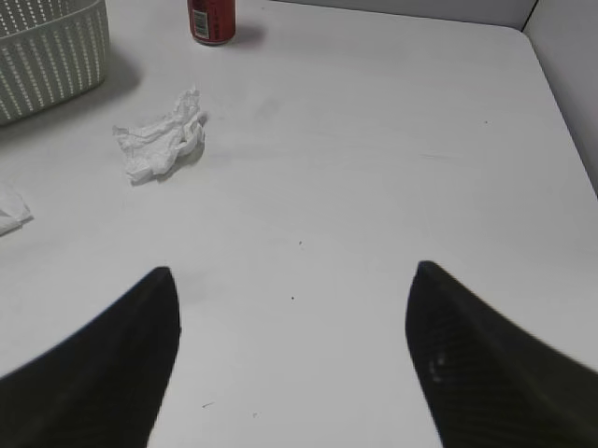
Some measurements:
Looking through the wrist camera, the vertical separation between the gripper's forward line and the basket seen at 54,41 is 3.6 centimetres up.
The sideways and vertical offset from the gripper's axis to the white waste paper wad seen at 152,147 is 13.2 centimetres left and 5.7 centimetres down.
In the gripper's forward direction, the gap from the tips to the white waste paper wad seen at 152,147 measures 32.9 centimetres.
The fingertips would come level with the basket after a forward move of 36.0 centimetres.
